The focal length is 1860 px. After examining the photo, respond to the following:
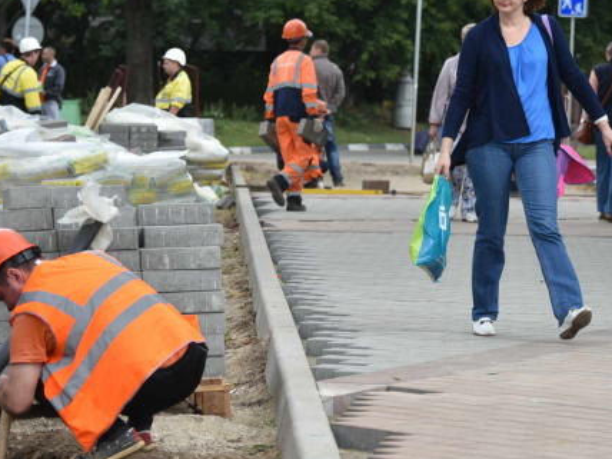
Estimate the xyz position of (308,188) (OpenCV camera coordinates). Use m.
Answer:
(0.03, -0.49, 21.89)

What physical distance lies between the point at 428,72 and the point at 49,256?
41.7 meters

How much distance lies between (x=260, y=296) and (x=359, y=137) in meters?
33.2

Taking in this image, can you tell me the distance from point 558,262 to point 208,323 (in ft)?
6.09

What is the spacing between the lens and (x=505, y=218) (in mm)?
9257

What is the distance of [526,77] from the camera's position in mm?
9057

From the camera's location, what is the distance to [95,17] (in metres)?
49.0

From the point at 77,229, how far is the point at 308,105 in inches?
351

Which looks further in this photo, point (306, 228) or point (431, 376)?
point (306, 228)

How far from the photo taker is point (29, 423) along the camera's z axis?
7.56 m

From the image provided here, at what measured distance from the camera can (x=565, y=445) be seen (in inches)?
243

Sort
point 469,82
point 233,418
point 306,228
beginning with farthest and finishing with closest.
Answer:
point 306,228 > point 469,82 > point 233,418

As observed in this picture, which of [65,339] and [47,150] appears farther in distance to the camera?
[47,150]

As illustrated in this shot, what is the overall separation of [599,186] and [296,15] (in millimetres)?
28483

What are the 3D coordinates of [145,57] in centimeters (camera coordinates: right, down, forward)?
(-296, -316, 3413)

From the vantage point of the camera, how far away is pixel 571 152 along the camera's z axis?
12008 millimetres

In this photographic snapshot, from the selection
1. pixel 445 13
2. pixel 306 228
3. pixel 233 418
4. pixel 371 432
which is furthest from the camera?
pixel 445 13

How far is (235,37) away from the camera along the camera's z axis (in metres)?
49.1

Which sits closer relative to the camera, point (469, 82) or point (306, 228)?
point (469, 82)

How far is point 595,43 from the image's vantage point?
163 ft

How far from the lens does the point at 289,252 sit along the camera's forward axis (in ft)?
44.6

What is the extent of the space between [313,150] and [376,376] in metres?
9.71

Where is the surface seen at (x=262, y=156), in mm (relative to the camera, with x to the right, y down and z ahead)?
(-784, -1311, 33411)
